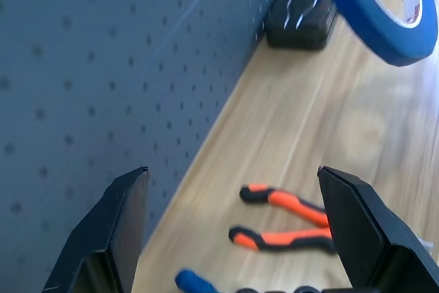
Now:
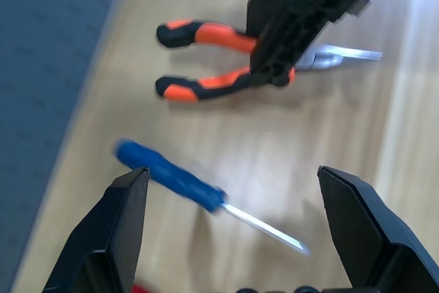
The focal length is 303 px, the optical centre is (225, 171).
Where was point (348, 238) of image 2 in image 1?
on the gripper
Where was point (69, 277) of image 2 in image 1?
on the gripper
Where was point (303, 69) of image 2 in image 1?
hidden
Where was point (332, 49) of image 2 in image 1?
hidden
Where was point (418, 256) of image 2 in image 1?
on the gripper
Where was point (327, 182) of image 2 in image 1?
on the gripper
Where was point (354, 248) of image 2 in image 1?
on the gripper
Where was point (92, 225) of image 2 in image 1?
on the gripper
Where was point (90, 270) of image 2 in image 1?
on the gripper
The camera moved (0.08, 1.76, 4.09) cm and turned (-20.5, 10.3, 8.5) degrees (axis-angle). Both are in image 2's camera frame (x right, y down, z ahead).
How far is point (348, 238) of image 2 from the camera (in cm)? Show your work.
Match in image 1: it moves with the camera, so can't triangulate
Depth by eye ≈ 10.4 cm
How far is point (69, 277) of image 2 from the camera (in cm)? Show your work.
Match in image 1: it moves with the camera, so can't triangulate
Depth by eye ≈ 7.1 cm
